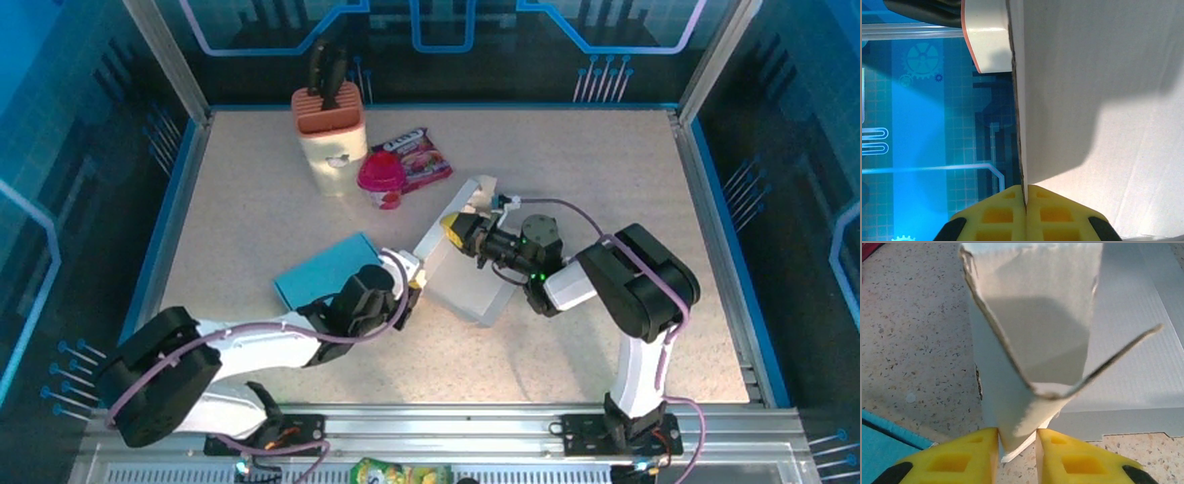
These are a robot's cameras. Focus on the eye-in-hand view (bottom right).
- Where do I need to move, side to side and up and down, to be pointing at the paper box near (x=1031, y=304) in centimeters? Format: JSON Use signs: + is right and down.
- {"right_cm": 0.3, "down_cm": -5.9}
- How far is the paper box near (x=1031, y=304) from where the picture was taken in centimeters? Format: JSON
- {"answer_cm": 5.3}
